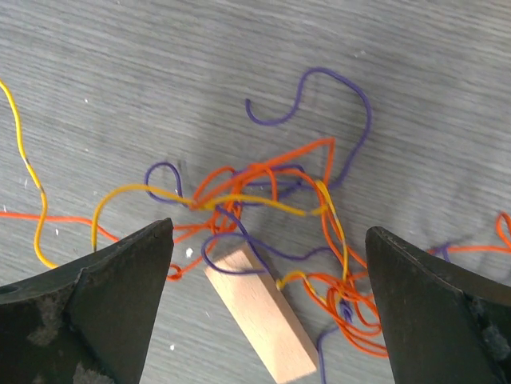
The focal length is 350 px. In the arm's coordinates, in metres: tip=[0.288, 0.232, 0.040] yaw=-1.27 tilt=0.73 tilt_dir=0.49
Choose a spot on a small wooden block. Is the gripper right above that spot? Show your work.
Small wooden block: pixel (260, 312)
Where the gripper would land: (277, 217)
Offset right in the image ≈ -0.007 m
Offset up in the image ≈ -0.047 m
Image right, in the arm's axes = (cos(yaw), sin(yaw)) = (cos(-1.27), sin(-1.27)) = (0.296, -0.955)
Image up, in the arm's axes = (-sin(yaw), cos(yaw)) = (0.955, 0.296)
Move = offset right × image right + offset up × image up = -0.007 × (0.296, -0.955) + (-0.047) × (0.955, 0.296) = (-0.047, -0.007) m
New position = tip + move = (0.288, 0.232) + (-0.047, -0.007) = (0.241, 0.225) m
Length of the move = √((-0.047)² + (-0.007)²) = 0.048 m
Lined up (within 0.02 m)? 0.048 ≥ 0.02, so no
